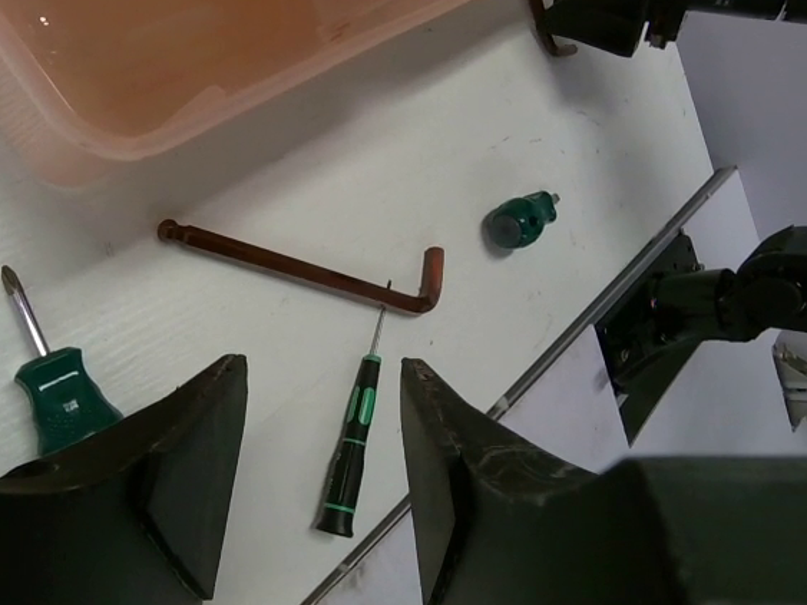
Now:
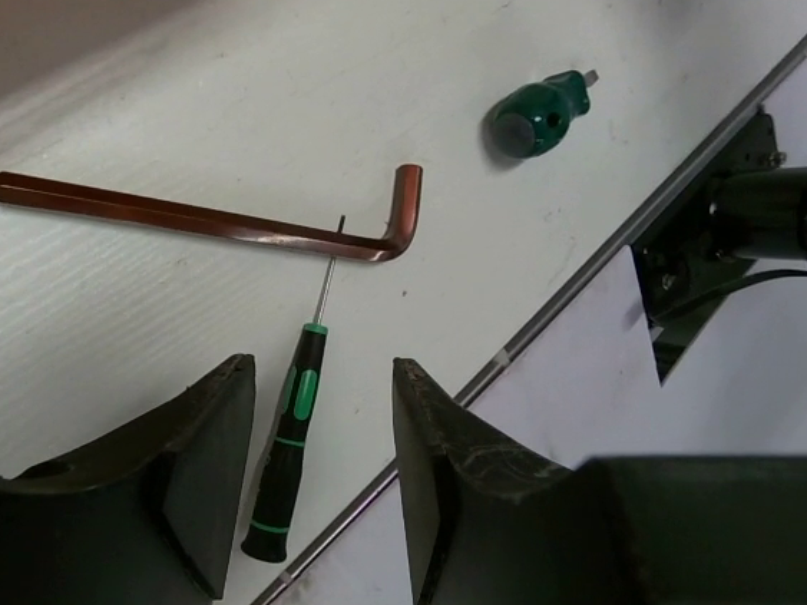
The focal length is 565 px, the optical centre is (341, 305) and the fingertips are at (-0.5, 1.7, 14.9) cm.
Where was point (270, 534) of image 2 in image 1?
[343, 512]
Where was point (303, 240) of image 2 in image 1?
[364, 290]
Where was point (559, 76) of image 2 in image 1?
[534, 195]
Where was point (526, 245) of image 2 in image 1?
[517, 316]
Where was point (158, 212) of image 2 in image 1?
[274, 259]
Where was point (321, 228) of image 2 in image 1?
[376, 284]
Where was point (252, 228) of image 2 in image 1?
[332, 278]
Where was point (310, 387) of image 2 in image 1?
[370, 401]
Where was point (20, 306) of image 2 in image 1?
[184, 318]
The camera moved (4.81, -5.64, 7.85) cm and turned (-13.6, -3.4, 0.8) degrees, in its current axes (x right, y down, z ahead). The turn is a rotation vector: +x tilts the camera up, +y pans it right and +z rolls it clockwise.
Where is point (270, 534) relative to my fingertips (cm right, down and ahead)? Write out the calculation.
Match in image 1: (343, 512)
Lens distortion: small
With the camera's turn undone = (343, 512) rotated by (13.6, 3.4, -0.8) degrees = (378, 370)
Disparity in y = 370 − 534 = -164 px
Pixels from centre = 370 − 305 = 65 px
Depth = (focal length × move down − pixels from centre × move ahead) / disparity = (565 × (-5.64) − 65 × 7.85) / (-164) = (-3186.6 − 510.25) / (-164) = -3696.85 / (-164) = 22.5 cm
Right of the camera = (x − centre x) × depth / focal length = (270 − 341) × 22.5 / 565 = -2.8 cm
Down from the camera = (y − centre y) × depth / focal length = (534 − 305) × 22.5 / 565 = 9.1 cm
Offset = (right, down, depth) − fingertips = (-2.8, 9.1, 22.5) − (-0.5, 1.7, 14.9) = (-2.3, 7.4, 7.6) cm
Between the fingers? no
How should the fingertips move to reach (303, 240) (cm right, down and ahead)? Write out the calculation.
Match in image 1: (364, 290)
Lens distortion: small
With the camera's turn undone = (364, 290) rotated by (13.6, 3.4, -0.8) degrees = (398, 151)
Disparity in x = 398 − 303 = 95 px
Pixels from centre = 398 − 341 = 57 px
Depth = (focal length × move right − pixels from centre × move ahead) / disparity = (565 × 4.81 − 57 × 7.85) / 95 = (2717.65 − 447.45) / 95 = 2270.2 / 95 = 23.9 cm
Right of the camera = (x − centre x) × depth / focal length = (303 − 341) × 23.9 / 565 = -1.6 cm
Down from the camera = (y − centre y) × depth / focal length = (240 − 305) × 23.9 / 565 = -2.7 cm
Offset = (right, down, depth) − fingertips = (-1.6, -2.7, 23.9) − (-0.5, 1.7, 14.9) = (-1.1, -4.4, 9.0) cm
Between the fingers? no
